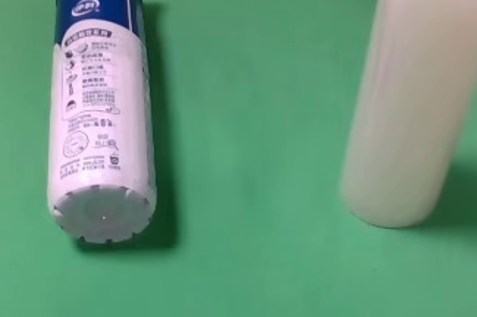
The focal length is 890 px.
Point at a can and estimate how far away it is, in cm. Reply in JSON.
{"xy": [102, 106], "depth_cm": 40.4}
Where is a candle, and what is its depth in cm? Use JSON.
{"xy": [424, 82], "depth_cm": 35.2}
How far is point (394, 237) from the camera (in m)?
0.412
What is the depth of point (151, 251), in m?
0.411
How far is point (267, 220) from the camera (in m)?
0.421
